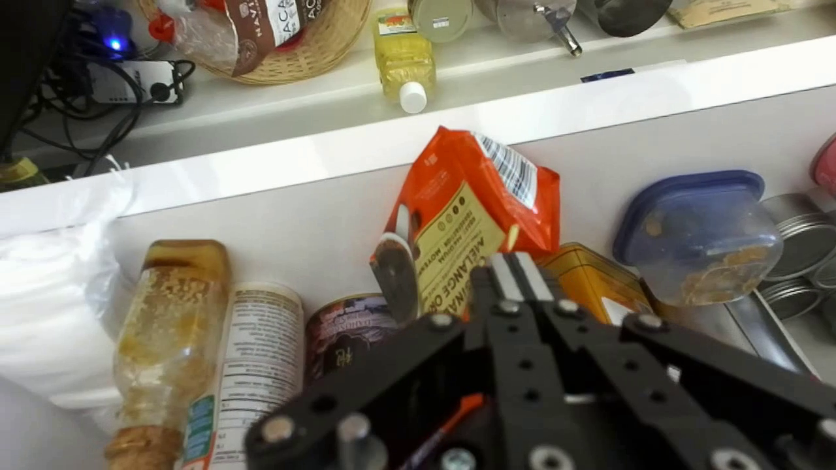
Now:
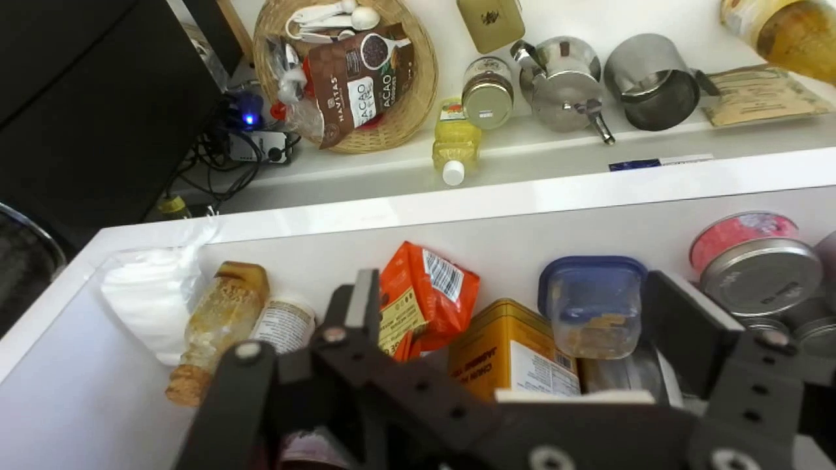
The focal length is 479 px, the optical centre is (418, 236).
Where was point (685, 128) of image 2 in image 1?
[652, 34]
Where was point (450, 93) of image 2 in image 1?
[385, 3]
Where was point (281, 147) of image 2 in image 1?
[167, 82]
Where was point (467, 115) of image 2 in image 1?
[417, 26]
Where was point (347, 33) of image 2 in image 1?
out of view
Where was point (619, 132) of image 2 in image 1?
[584, 41]
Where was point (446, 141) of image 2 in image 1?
[395, 59]
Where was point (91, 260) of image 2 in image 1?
out of view
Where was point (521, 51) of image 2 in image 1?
out of view
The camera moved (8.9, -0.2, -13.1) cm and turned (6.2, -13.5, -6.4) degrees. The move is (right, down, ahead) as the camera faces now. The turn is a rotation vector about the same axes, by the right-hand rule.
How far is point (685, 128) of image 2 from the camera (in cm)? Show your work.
In image 1: (652, 34)
Lens distortion: small
Without the rotation = (652, 34) rotated by (-6.2, 13.5, 6.4) degrees = (822, 102)
Parallax in x = 822 − 685 = 137 px
Pixels from centre = 822 − 418 = 404 px
Depth = (focal length × move right − pixels from centre × move ahead) ÷ parallax = (479 × 8.9 − 404 × (-13.1)) ÷ 137 = (4263.1 − (-5292.4)) ÷ 137 = 9555.5 ÷ 137 = 69.7 cm
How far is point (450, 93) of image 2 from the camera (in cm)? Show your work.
In image 1: (385, 3)
Lens distortion: small
Without the rotation = (385, 3) rotated by (-6.2, 13.5, 6.4) degrees = (520, 65)
Parallax in x = 520 − 450 = 70 px
Pixels from centre = 520 − 418 = 102 px
Depth = (focal length × move right − pixels from centre × move ahead) ÷ parallax = (479 × 8.9 − 102 × (-13.1)) ÷ 70 = (4263.1 − (-1336.2)) ÷ 70 = 5599.3 ÷ 70 = 80.0 cm
